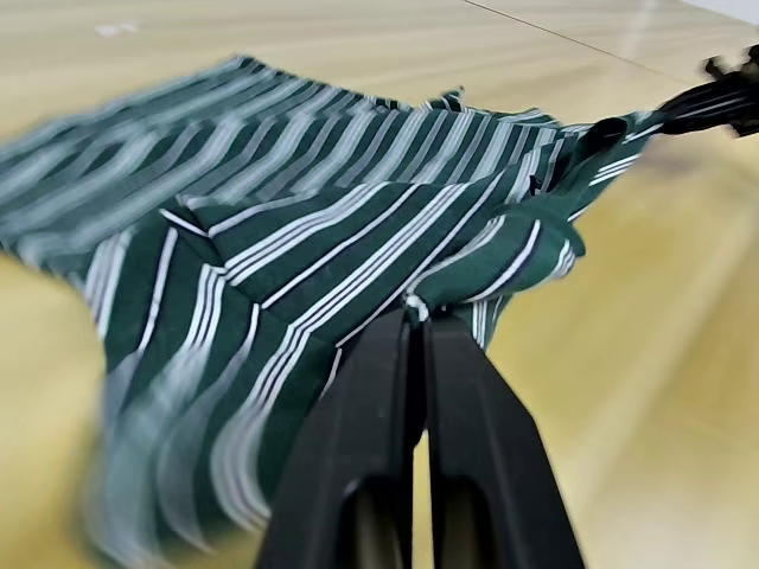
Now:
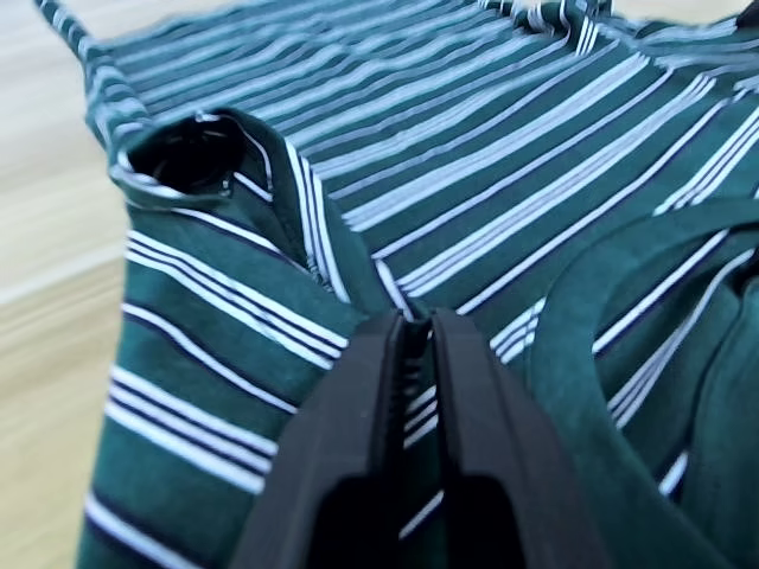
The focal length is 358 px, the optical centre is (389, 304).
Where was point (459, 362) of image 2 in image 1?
on the gripper
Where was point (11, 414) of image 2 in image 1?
out of view
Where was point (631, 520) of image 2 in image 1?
on the gripper
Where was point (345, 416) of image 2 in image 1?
on the gripper
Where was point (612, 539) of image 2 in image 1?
on the gripper
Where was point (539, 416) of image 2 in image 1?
on the gripper
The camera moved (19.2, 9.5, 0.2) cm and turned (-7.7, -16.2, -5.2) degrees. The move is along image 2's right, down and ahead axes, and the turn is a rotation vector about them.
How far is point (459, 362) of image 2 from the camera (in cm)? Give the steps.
In image 1: it moves with the camera, so can't triangulate
Depth by eye ≈ 7.3 cm
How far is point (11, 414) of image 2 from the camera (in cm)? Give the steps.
In image 1: out of view, so can't triangulate
Depth by eye ≈ 11.4 cm
